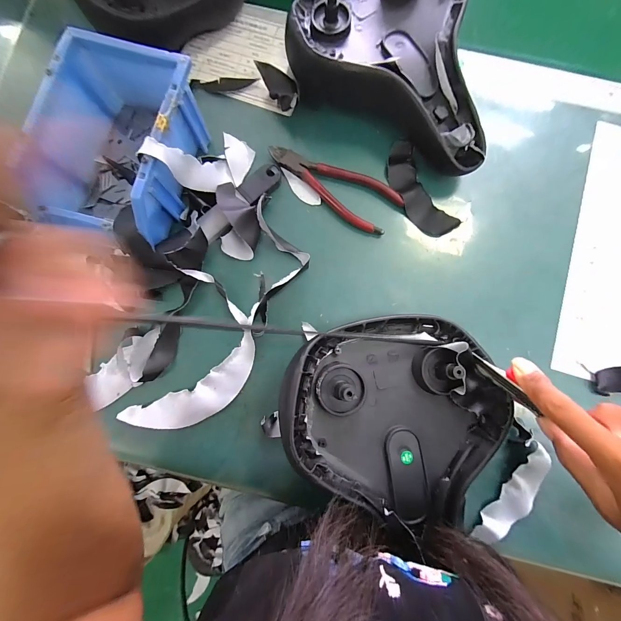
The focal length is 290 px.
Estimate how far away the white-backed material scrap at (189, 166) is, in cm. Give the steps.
Opposite edges: (138, 153), (251, 148)
Real size ≈ 11.4 cm
Size in pixels = √((251 - 138)² + (153 - 148)²) = 113 px
Depth = focal length · real size / size in pixels = 290 · 11.4 / 113 = 29.3 cm
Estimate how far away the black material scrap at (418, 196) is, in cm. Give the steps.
Opposite edges: (391, 147), (447, 234)
Real size ≈ 11.3 cm
Size in pixels = √((447 - 391)² + (234 - 147)²) = 103 px
Depth = focal length · real size / size in pixels = 290 · 11.3 / 103 = 31.8 cm
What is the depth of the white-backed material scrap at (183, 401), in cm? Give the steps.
Opposite edges: (117, 419), (251, 334)
Real size ≈ 15.8 cm
Size in pixels = √((251 - 117)² + (419 - 334)²) = 159 px
Depth = focal length · real size / size in pixels = 290 · 15.8 / 159 = 28.8 cm
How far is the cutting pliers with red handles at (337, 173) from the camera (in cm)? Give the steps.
Opposite edges: (277, 147), (401, 208)
Real size ≈ 15.1 cm
Size in pixels = √((401 - 277)² + (208 - 147)²) = 138 px
Depth = focal length · real size / size in pixels = 290 · 15.1 / 138 = 31.7 cm
